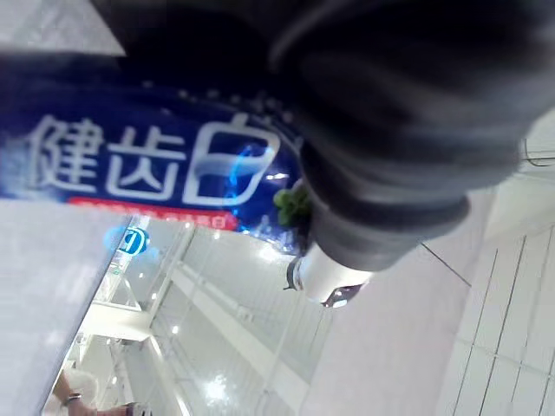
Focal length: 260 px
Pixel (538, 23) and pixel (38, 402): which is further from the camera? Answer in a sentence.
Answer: Ranking pixel (538, 23) and pixel (38, 402) by depth, the farther comes out as pixel (38, 402).
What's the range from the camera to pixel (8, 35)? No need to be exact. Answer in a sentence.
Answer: By my estimate, pixel (8, 35) is 30 centimetres from the camera.
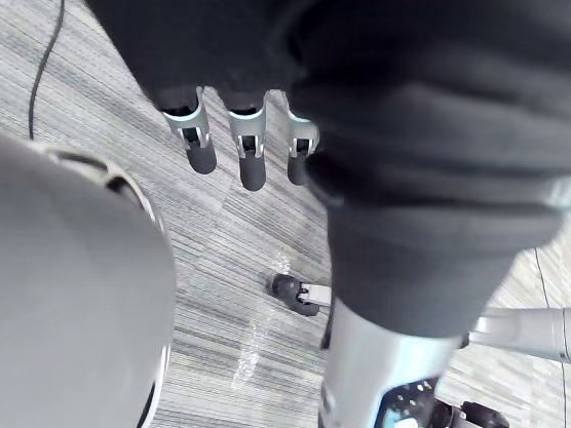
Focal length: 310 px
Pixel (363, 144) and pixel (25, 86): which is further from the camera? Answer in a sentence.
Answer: Ranking pixel (363, 144) and pixel (25, 86) by depth, the farther comes out as pixel (25, 86).
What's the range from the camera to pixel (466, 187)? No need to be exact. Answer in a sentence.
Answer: By my estimate, pixel (466, 187) is 6 centimetres from the camera.
